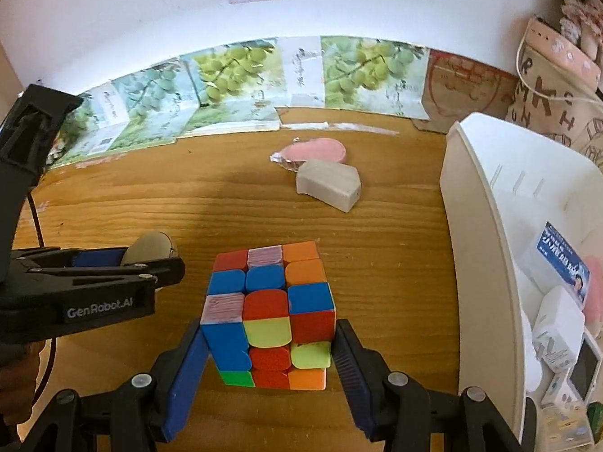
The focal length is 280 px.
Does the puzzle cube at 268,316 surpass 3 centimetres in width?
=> yes
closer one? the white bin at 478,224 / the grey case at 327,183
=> That's the white bin.
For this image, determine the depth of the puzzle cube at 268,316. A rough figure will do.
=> I'd estimate 10 centimetres.
